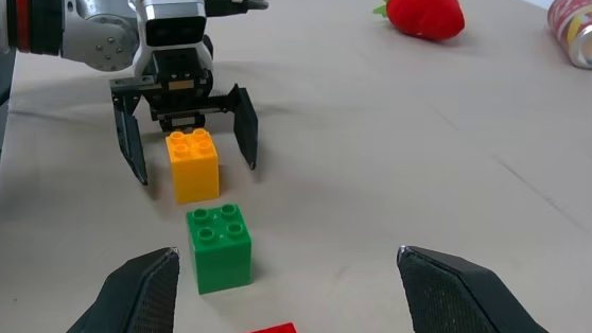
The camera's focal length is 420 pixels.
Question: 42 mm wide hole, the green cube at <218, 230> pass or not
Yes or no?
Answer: Yes

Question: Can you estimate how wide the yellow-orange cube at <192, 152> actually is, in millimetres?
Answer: 30 mm

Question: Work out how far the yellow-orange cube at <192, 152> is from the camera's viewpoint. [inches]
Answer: 10.9 in

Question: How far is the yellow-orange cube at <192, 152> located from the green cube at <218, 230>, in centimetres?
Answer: 7.3 cm

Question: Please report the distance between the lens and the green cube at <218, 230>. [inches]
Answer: 9.0 in

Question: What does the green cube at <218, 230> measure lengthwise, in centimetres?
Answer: 4.6 cm

